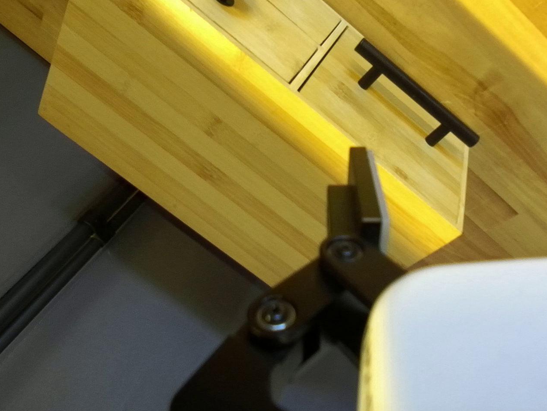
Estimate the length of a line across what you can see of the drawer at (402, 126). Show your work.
Physical size: about 15.6 cm
Endpoints: (322, 59), (465, 179)
Size in pixels = sqrt((465 - 322)^2 + (179 - 59)^2) = 187 px
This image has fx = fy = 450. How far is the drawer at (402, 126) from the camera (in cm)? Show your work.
Distance = focal length * physical size / size in pixels = 450 * 15.6 / 187 = 37.5 cm
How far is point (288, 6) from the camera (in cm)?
38.2
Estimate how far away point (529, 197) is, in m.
0.487
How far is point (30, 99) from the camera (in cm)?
62.3
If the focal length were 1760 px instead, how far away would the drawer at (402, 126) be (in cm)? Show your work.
Distance = focal length * physical size / size in pixels = 1760 * 15.6 / 187 = 146.8 cm
